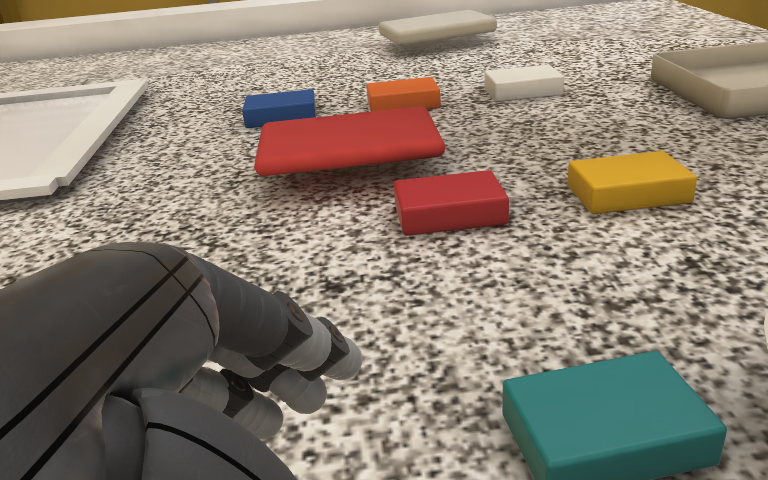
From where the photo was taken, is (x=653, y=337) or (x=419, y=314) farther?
(x=419, y=314)

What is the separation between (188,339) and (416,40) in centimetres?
104.5

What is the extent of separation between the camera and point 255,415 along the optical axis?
0.178 m

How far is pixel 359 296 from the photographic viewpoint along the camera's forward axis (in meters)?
0.476

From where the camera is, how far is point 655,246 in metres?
0.505

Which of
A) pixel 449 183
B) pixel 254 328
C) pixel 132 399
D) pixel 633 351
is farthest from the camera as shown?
pixel 449 183

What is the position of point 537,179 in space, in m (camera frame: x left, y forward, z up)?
(-0.146, 0.629, 0.058)

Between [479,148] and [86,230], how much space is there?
15.80 inches

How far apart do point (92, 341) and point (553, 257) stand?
45.5 cm

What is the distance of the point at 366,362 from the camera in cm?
41.0

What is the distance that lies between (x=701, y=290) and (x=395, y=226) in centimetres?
24.2

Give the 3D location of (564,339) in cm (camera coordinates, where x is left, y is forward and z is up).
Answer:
(-11.4, 41.5, -6.3)

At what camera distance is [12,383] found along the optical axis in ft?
0.205

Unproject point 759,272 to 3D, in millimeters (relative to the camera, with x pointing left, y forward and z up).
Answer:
(-264, 463, -23)

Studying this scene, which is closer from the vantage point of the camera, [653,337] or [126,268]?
[126,268]

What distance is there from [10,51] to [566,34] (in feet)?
3.507

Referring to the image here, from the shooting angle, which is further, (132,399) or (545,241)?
(545,241)

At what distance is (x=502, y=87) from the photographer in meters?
0.837

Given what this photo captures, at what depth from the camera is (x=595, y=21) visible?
1225 mm

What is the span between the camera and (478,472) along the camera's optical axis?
328 millimetres

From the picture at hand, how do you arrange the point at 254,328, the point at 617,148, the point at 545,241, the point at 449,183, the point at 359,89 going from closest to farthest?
1. the point at 254,328
2. the point at 545,241
3. the point at 449,183
4. the point at 617,148
5. the point at 359,89

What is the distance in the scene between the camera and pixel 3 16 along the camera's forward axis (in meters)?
3.232

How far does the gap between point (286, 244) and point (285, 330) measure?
414 mm
